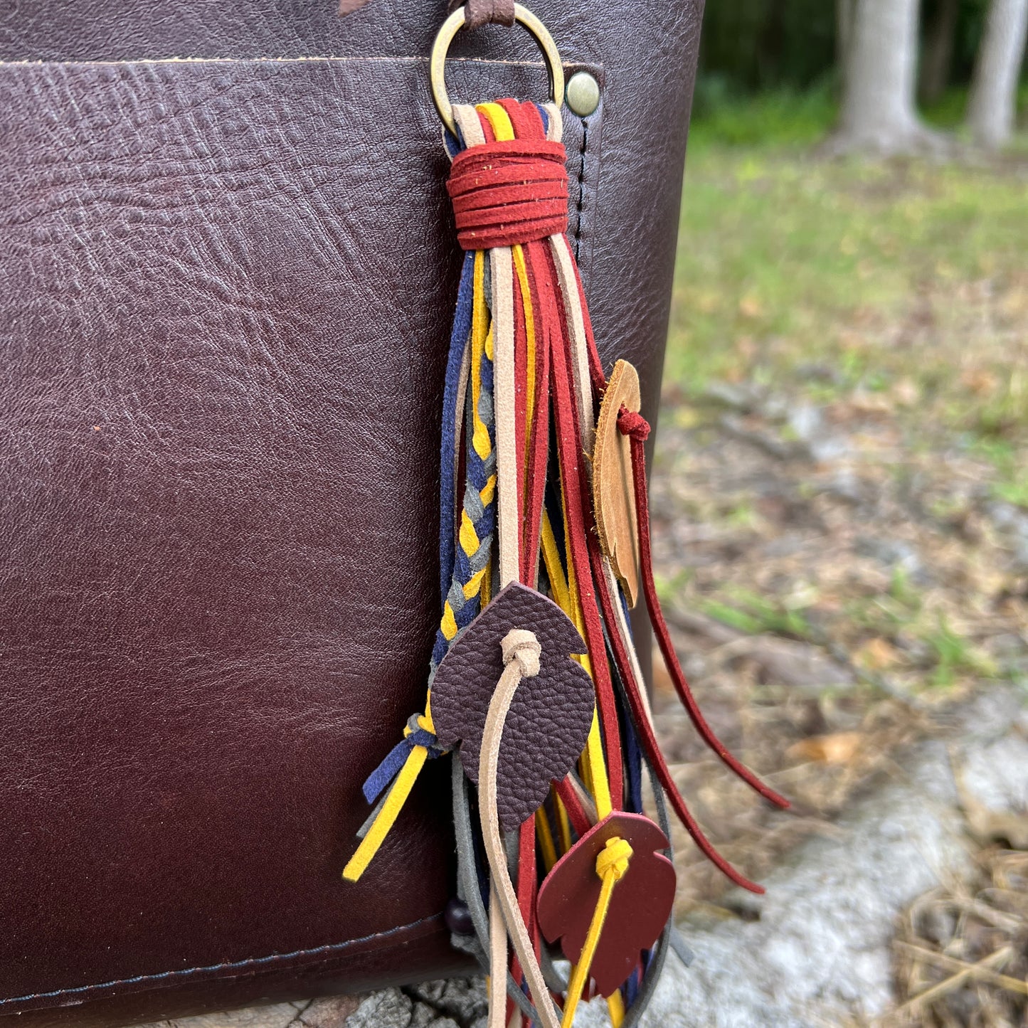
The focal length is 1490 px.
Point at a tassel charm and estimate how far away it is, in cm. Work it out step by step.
Pixel: (538, 602)
Edge pixels: (516, 5), (566, 1027)
Span in the image = √((566 − 516)² + (1027 − 5)²) = 1023 px
Actual span ≈ 21.5 cm
Distance from the camera = focal length × actual span ÷ span in the image = 1490 × 21.5 ÷ 1023 = 31.3 cm
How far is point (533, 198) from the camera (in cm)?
30.3
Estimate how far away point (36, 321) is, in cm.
29.5
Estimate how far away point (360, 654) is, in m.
0.325
